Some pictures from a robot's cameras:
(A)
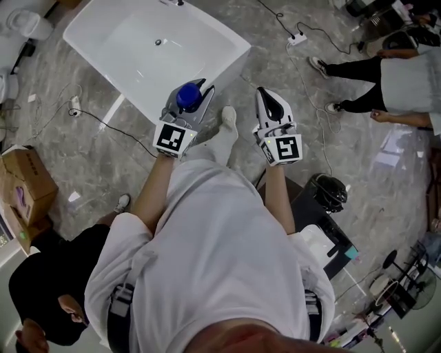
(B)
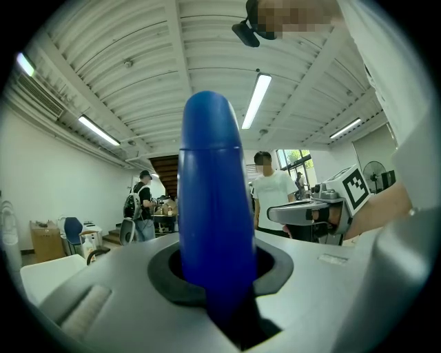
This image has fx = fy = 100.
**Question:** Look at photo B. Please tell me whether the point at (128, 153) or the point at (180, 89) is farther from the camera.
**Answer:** the point at (128, 153)

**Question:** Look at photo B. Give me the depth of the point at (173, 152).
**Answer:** about 2.95 m

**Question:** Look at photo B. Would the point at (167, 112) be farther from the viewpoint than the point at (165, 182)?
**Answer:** no

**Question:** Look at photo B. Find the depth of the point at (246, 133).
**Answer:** about 2.85 m

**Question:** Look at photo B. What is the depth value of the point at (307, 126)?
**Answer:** about 2.49 m

